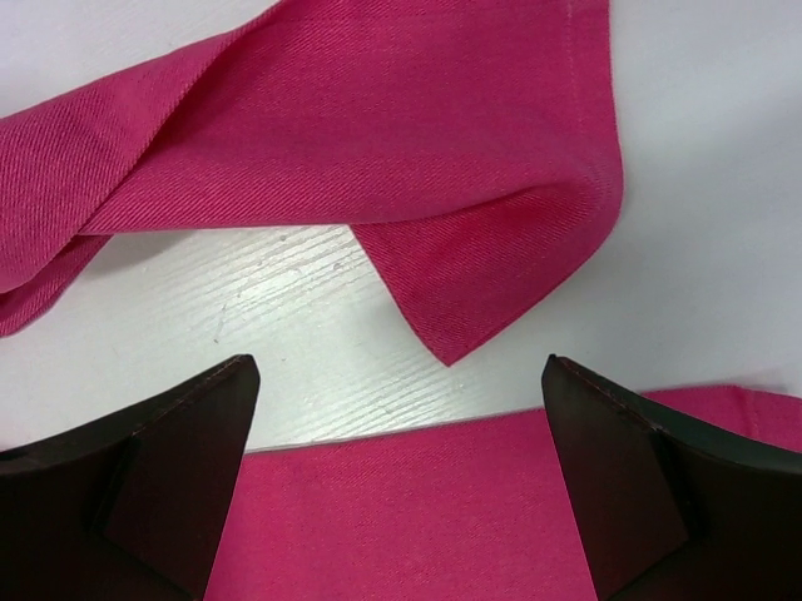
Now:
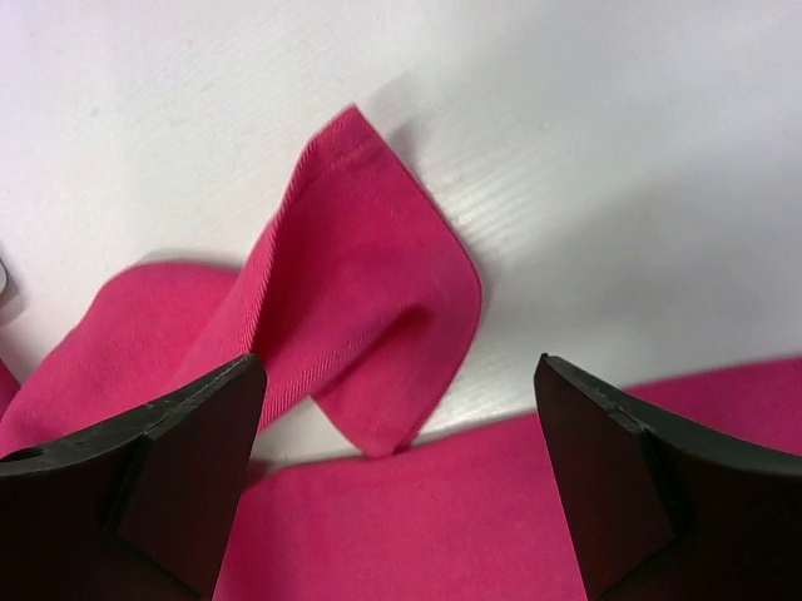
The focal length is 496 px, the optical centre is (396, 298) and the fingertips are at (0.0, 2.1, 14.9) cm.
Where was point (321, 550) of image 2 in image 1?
[280, 537]
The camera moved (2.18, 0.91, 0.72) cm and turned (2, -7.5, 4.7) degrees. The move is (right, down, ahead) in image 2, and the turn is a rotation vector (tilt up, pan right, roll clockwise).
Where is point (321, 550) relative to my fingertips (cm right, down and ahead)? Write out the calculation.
In image 1: (280, 537)
Lens distortion: small
Without the rotation = (280, 537) rotated by (-2, 7.5, -4.7) degrees = (366, 560)
Parallax in x = 366 − 321 = 45 px
Pixels from centre = 366 − 396 = -30 px
Depth = (focal length × move right − pixels from centre × move ahead) / parallax = (496 × 2.18 − (-30) × 0.72) / 45 = (1081.28 − (-21.6)) / 45 = 1102.88 / 45 = 24.5 cm
Right of the camera = (x − centre x) × depth / focal length = (321 − 396) × 24.5 / 496 = -3.7 cm
Down from the camera = (y − centre y) × depth / focal length = (550 − 298) × 24.5 / 496 = 12.4 cm
Offset = (right, down, depth) − fingertips = (-3.7, 12.4, 24.5) − (0.0, 2.1, 14.9) = (-3.7, 10.3, 9.6) cm
Between the fingers? no
